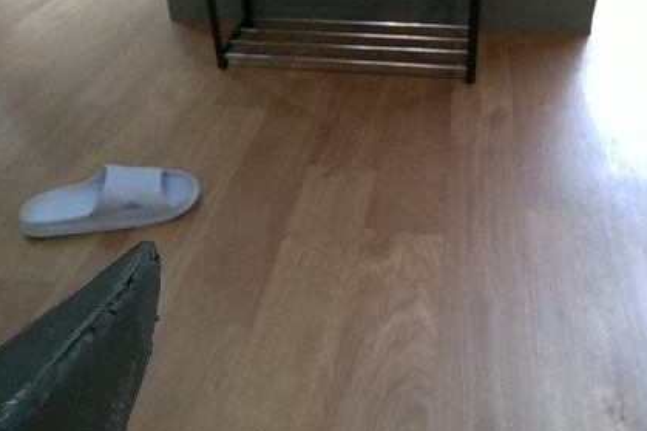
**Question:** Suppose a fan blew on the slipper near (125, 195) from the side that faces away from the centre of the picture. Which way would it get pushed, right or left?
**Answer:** right

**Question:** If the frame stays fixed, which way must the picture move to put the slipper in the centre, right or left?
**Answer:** right

